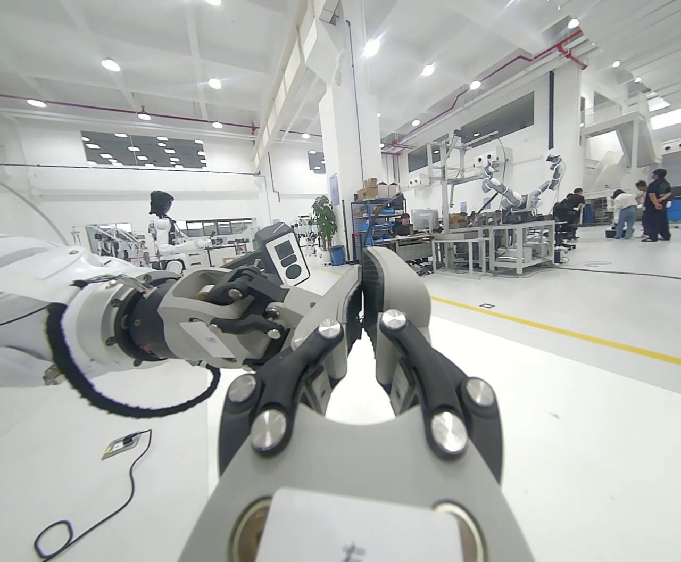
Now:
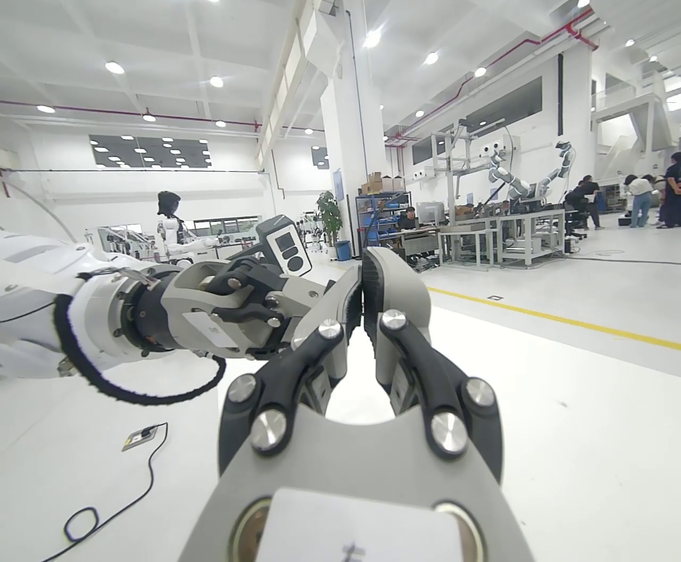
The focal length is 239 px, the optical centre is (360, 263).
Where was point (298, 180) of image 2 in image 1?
[293, 183]
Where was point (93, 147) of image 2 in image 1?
[85, 143]
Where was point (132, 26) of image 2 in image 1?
[131, 25]
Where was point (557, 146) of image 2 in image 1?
[548, 159]
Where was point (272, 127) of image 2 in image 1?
[269, 131]
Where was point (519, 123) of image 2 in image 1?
[512, 135]
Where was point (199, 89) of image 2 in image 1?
[197, 90]
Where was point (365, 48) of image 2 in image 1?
[364, 57]
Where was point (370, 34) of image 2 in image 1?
[369, 44]
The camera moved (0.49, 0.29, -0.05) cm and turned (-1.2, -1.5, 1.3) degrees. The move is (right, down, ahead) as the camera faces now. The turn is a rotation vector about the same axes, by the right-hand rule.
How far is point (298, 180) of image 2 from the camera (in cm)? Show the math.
In image 1: (293, 183)
Lens distortion: small
Without the rotation = (293, 183) rotated by (1.2, 1.5, -1.3) degrees = (297, 179)
Parallax in x = 297 − 298 = -1 px, too small to triangulate
Depth by eye ≈ 710.0 cm
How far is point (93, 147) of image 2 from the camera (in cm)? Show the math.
In image 1: (85, 143)
Lens distortion: small
Without the rotation = (85, 143) rotated by (1.2, 1.5, -1.3) degrees = (94, 146)
Parallax in x = 94 − 93 = 1 px, too small to triangulate
Depth by eye ≈ 558.3 cm
